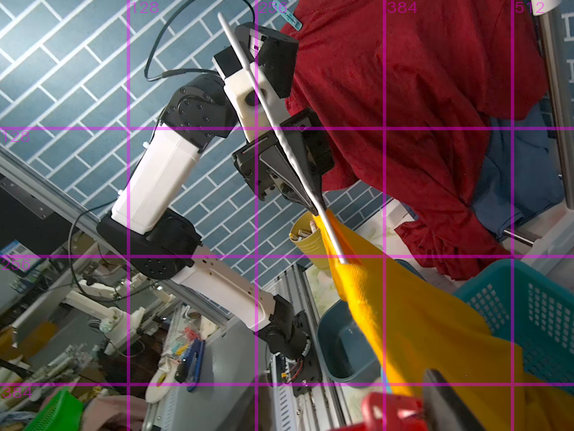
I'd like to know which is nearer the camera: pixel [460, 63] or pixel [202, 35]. pixel [460, 63]
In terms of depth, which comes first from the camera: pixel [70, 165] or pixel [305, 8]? pixel [305, 8]
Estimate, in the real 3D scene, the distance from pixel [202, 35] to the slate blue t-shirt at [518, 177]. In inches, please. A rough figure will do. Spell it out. twenty-nine inches
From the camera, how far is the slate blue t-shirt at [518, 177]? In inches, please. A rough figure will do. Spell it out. twenty inches
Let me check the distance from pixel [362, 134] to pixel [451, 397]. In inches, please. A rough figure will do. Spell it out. twenty-one inches
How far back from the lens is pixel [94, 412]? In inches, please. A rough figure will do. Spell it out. forty-seven inches
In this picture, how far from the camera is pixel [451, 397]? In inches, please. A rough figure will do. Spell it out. three inches
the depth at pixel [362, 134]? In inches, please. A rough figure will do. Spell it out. twenty-two inches
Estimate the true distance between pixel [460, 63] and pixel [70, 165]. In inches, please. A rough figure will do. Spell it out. thirty-four inches
